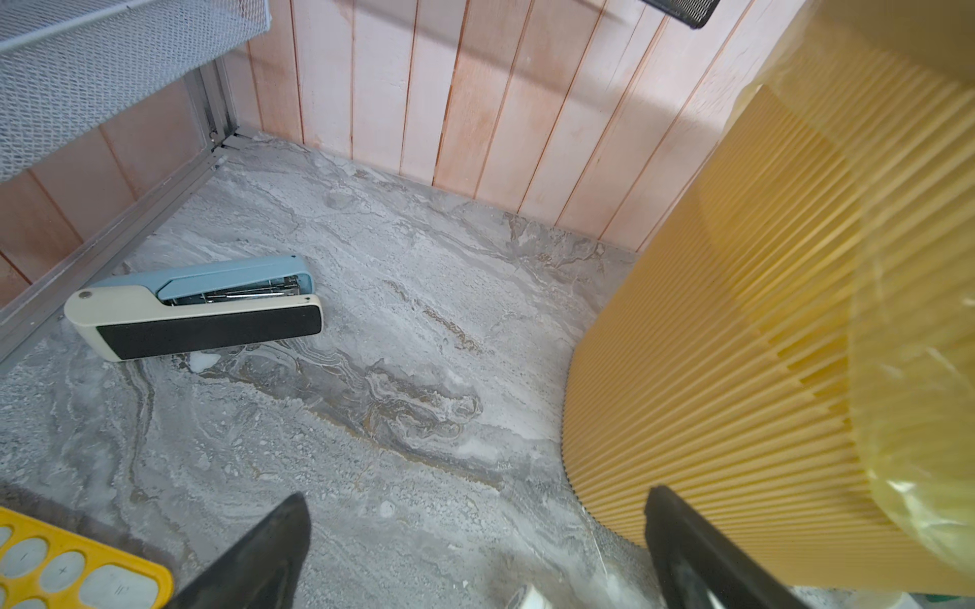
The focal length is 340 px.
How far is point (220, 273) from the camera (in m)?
0.274
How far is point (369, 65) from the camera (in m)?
0.410
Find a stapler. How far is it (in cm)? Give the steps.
Position in the image: (195, 311)
Endpoints: (187, 267), (198, 350)
Apparent span = sqrt((198 - 187)^2 + (350 - 267)^2) = 84 px
True span: about 6.2 cm
Distance from the camera = focal length * true span / apparent span = 340 * 6.2 / 84 = 25.1 cm
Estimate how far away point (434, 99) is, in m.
0.431
